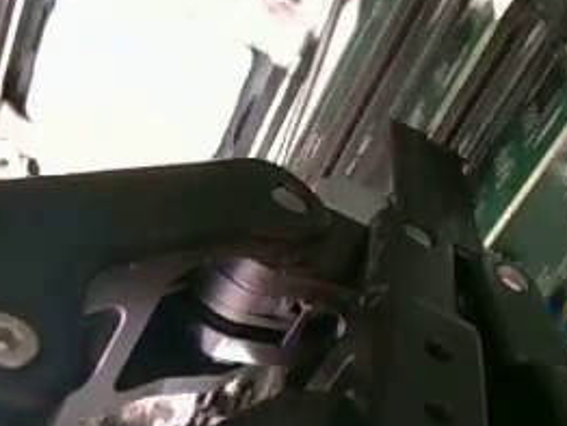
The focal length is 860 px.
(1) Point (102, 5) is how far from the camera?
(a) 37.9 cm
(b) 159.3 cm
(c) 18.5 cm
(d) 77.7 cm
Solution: (c)
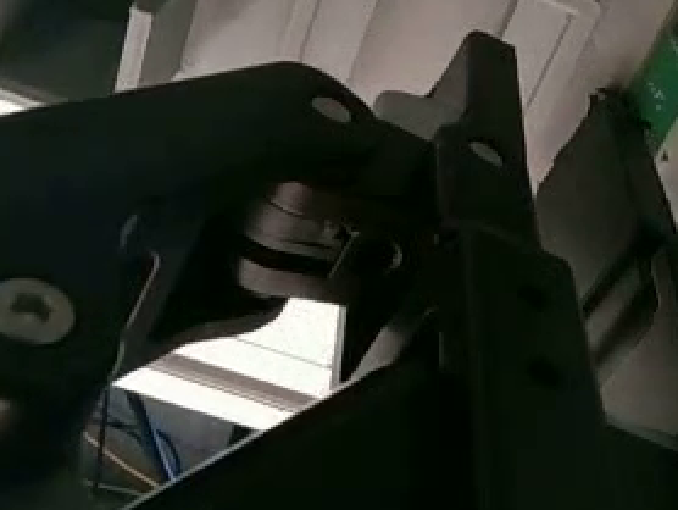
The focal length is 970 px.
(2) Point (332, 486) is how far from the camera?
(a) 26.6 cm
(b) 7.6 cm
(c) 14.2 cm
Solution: (b)
